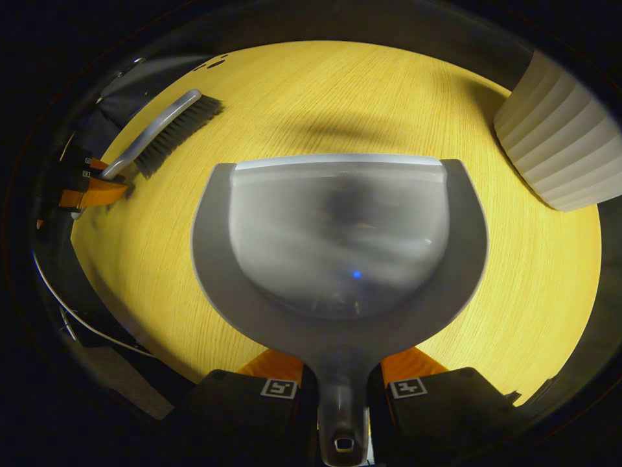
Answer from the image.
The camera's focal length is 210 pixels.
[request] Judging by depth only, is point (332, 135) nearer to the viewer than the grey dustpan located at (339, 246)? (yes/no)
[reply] no
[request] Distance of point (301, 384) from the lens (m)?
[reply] Maybe 0.069 meters.
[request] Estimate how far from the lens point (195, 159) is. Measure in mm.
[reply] That's 224 millimeters.
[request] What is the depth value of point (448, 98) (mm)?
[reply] 176 millimeters from the camera.
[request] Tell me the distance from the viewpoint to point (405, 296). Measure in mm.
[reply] The camera is 137 millimeters from point (405, 296).
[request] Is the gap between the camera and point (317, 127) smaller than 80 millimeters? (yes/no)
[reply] no
